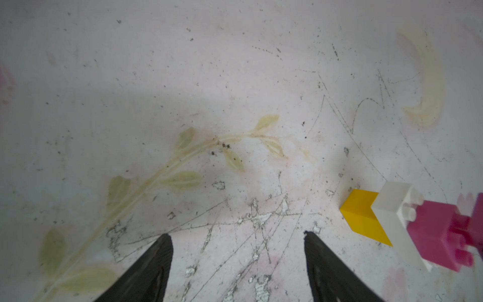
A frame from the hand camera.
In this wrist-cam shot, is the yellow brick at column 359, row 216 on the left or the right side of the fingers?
right
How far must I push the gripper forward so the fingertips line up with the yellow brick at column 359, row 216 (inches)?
2.3
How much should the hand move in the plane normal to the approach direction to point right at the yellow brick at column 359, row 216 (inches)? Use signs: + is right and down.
[4.7, 1.8]
